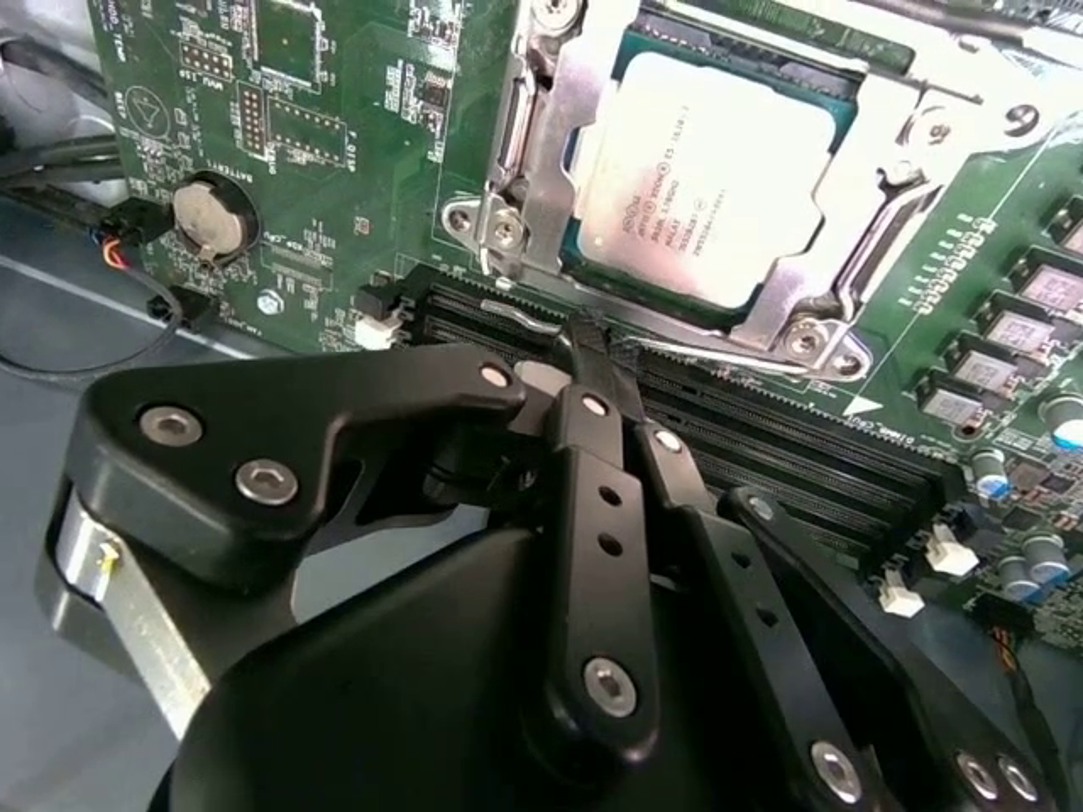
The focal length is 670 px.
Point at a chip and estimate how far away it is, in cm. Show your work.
Position in the image: (708, 168)
Edges: (581, 142), (820, 222)
Apparent size = √((820 − 581)² + (222 − 142)²) = 252 px
True size ≈ 4.8 cm
Distance from the camera = focal length × true size ÷ apparent size = 670 × 4.8 ÷ 252 = 12.8 cm
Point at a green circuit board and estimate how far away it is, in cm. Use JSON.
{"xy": [347, 110], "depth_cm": 14.9}
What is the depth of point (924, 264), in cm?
13.2
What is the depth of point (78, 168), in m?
0.193
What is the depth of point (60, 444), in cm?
16.6
